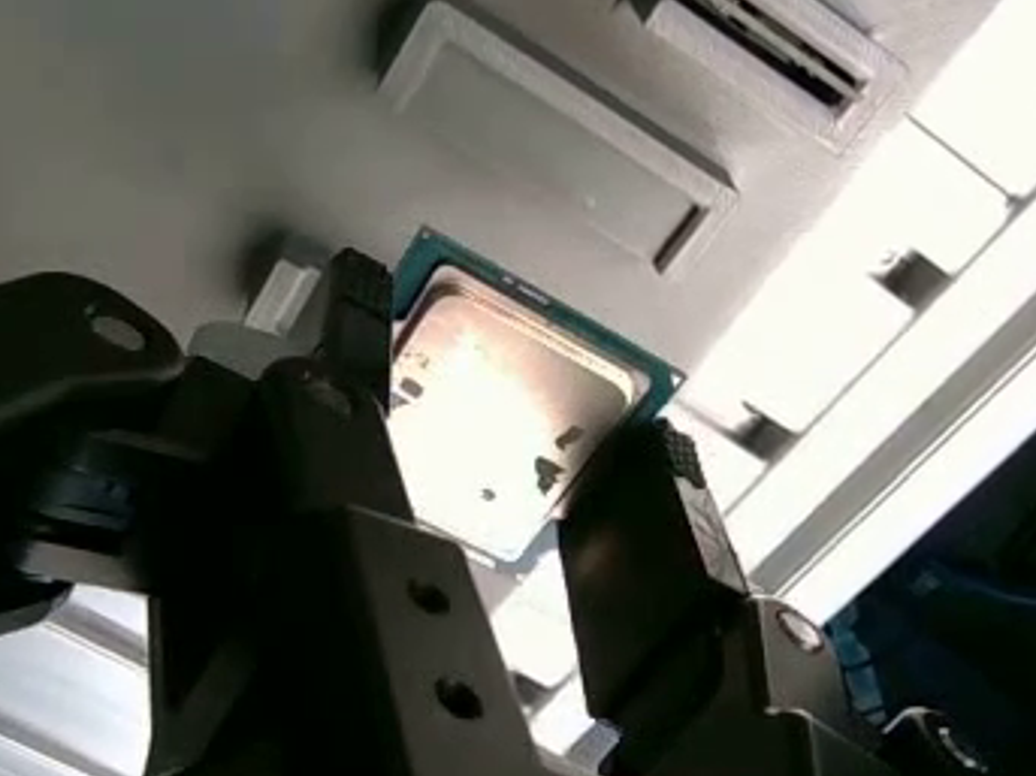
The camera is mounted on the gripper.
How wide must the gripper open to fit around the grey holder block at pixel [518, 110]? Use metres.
0.017
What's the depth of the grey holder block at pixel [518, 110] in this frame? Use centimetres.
18.3
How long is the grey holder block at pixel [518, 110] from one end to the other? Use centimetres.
5.8
